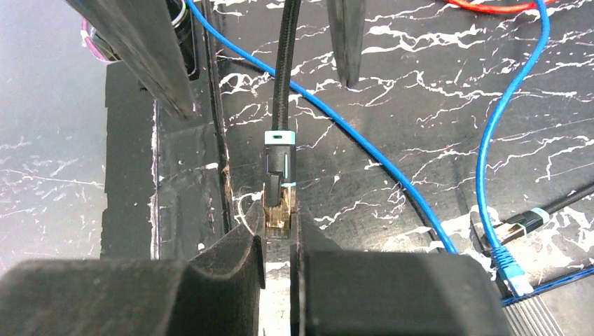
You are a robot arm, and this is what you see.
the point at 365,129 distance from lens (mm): 288
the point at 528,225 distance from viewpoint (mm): 228
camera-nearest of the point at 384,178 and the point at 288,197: point at 288,197
